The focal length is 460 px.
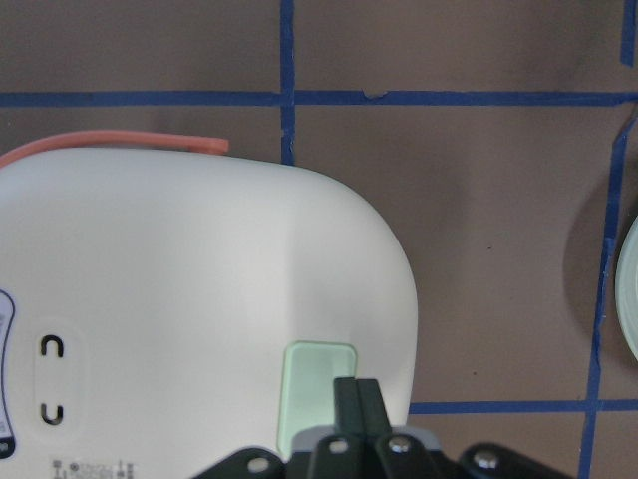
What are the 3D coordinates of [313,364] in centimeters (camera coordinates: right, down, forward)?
(-0.4, 4.5, 16.1)

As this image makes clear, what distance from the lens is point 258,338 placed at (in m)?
0.160

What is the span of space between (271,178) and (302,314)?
0.165 feet

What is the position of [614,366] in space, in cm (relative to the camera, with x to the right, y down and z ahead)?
(23.1, 10.4, 36.5)

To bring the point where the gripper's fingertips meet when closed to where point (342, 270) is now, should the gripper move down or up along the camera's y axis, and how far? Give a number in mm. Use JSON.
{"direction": "up", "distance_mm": 48}

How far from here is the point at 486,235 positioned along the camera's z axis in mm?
346

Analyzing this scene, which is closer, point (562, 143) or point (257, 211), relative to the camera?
point (257, 211)

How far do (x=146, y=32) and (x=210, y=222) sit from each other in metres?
0.225

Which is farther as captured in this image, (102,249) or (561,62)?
(561,62)

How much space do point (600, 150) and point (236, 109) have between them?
0.267 metres

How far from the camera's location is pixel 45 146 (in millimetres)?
190

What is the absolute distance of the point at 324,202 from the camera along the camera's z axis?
0.165 metres

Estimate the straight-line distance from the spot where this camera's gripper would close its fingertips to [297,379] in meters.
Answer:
0.023

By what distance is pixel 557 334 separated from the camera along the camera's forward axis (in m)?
0.360

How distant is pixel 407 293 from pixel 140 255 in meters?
0.097

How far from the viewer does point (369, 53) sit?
323mm

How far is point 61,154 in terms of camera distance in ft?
0.542

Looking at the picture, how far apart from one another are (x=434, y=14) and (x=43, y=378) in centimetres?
31.3

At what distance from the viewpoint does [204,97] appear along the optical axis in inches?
12.79

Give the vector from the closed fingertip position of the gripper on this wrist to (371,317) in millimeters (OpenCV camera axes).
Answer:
(6, -31, 5)

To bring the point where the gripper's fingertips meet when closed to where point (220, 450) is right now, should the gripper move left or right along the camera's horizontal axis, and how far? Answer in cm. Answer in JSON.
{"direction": "left", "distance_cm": 4.8}

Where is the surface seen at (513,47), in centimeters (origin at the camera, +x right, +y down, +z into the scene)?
(13.4, -13.4, 32.5)

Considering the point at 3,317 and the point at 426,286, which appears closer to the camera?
the point at 3,317

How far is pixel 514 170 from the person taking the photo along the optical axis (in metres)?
0.339

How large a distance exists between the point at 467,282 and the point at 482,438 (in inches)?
5.17
